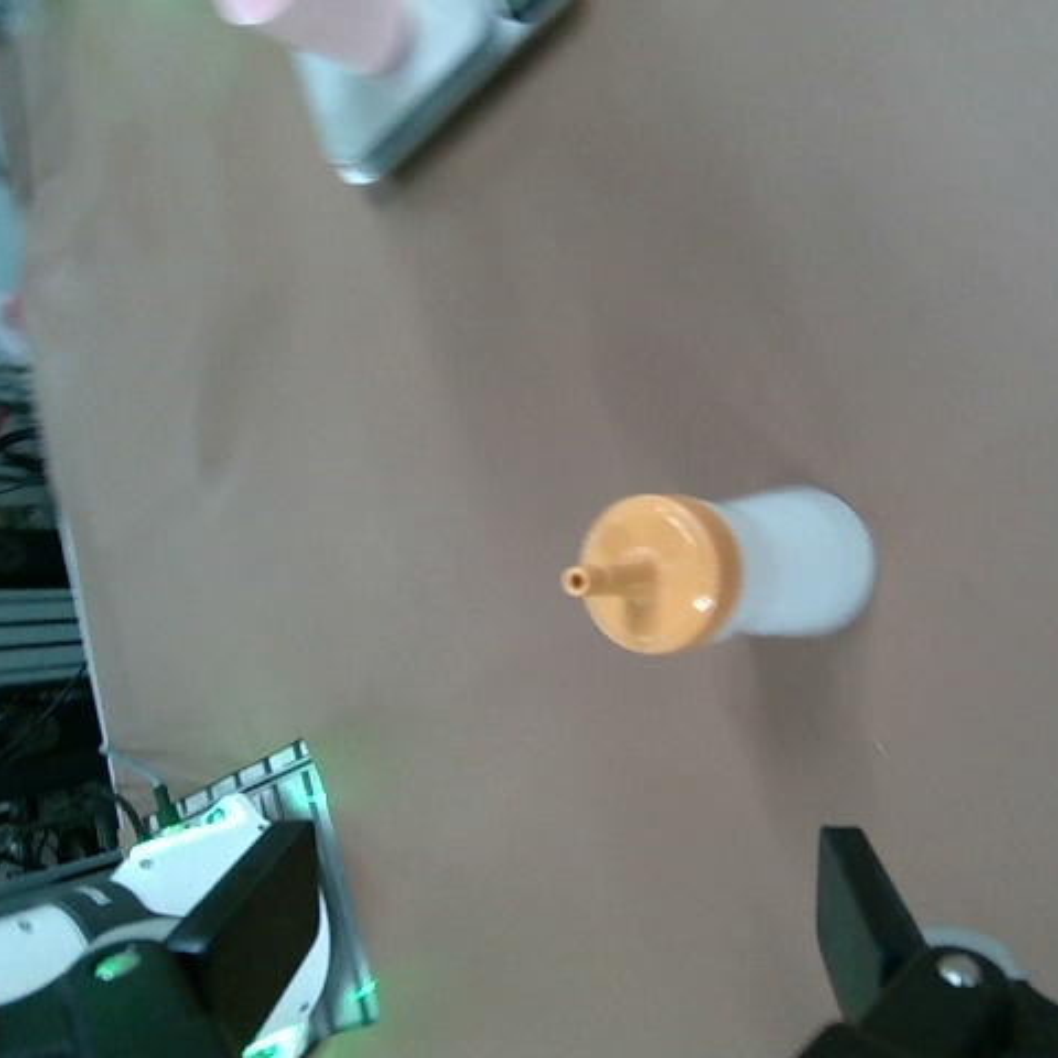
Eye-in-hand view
gripper aperture needed for the orange cap? Give it in m. Digits only.

0.054

Need the farther of the pink cup and the orange cap from the camera.

pink cup

